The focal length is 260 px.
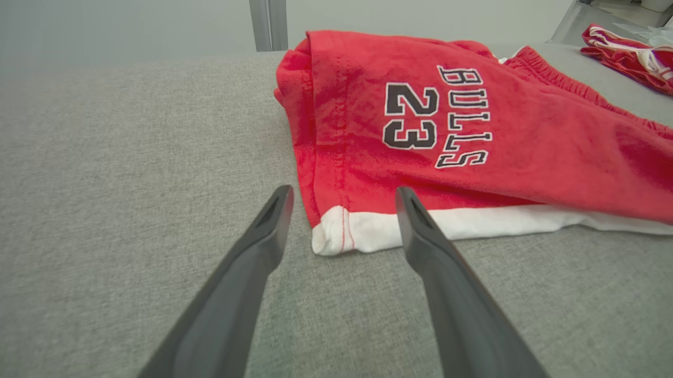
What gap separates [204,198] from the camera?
0.138m

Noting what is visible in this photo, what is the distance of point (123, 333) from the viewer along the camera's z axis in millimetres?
96

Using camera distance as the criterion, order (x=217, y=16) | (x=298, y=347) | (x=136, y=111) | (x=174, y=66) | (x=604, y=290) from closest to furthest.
(x=298, y=347), (x=604, y=290), (x=136, y=111), (x=174, y=66), (x=217, y=16)

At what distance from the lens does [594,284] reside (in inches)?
4.97

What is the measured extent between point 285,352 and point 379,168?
9.6 cm

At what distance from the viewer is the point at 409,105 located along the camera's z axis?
0.454ft

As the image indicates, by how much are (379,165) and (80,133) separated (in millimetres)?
201

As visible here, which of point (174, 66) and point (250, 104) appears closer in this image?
point (250, 104)

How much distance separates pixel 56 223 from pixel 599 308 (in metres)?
0.273

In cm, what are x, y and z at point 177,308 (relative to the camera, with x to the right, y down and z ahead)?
(-6.5, 5.3, 10.3)

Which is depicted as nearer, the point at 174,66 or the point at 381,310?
the point at 381,310

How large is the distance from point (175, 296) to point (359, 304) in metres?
0.078

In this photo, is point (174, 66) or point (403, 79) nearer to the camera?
point (403, 79)

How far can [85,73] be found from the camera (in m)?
0.232

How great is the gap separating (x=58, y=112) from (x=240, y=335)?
9.43 inches

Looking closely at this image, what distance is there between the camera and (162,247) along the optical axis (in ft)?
0.390

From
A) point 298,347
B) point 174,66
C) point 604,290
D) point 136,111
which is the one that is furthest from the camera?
point 174,66

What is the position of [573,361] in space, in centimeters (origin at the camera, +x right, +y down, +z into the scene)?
(10.2, 7.8, 10.4)

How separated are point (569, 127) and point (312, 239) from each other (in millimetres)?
158

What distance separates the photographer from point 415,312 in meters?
0.110

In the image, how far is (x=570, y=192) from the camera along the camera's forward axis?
13.2cm

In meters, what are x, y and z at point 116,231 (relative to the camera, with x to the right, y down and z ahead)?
(-0.108, 0.025, 0.122)

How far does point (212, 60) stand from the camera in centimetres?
26.9
